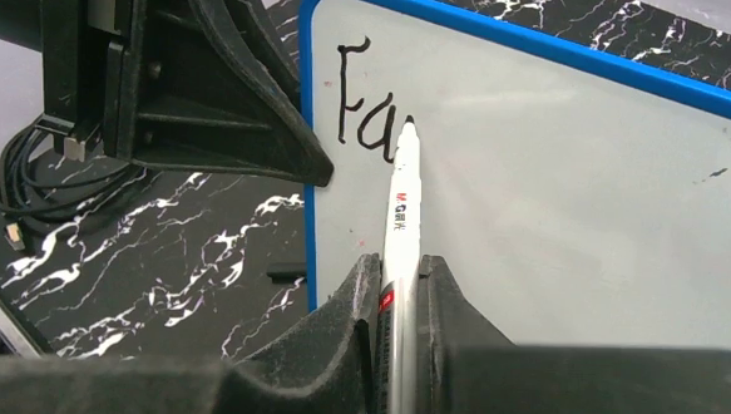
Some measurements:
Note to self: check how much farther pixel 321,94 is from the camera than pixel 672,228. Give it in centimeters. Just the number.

6.4

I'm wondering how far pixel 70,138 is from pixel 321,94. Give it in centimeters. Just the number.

8.9

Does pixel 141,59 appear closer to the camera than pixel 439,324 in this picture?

nope

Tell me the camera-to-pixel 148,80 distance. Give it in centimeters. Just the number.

20.2

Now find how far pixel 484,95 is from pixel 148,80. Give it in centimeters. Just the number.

11.9

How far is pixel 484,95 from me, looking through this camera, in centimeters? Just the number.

17.8

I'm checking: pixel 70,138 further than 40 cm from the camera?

nope

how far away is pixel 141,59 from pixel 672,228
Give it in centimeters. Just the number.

18.1

